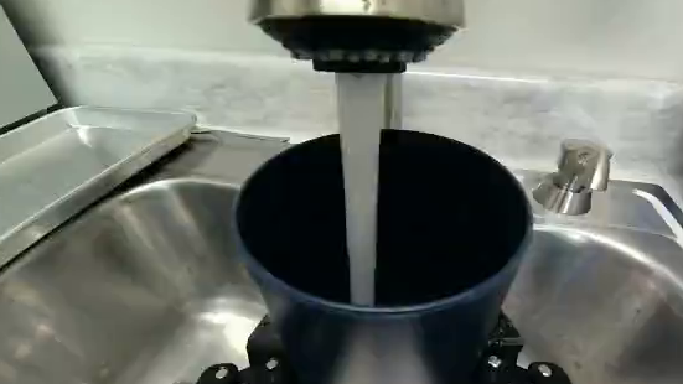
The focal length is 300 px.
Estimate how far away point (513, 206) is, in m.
0.092
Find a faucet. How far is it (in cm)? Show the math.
Location: (565, 191)
Edge pixels: (557, 211), (596, 144)
Size in pixels = sqrt((596 - 557)^2 + (211 - 144)^2) = 78 px
Physical size ≈ 7.1 cm
Depth = focal length * physical size / size in pixels = 300 * 7.1 / 78 = 27.3 cm
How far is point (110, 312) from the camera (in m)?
0.320
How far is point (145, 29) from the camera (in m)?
0.383
